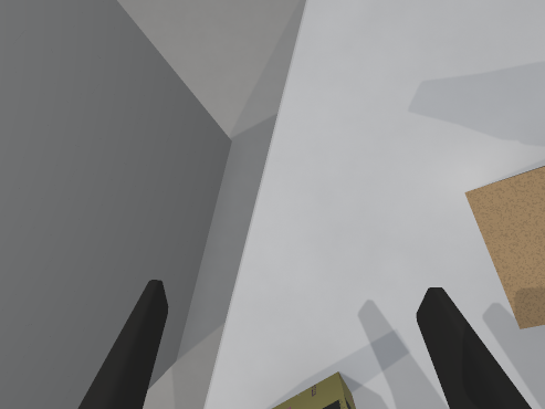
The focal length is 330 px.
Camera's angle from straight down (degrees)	7
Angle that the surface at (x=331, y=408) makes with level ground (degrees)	90
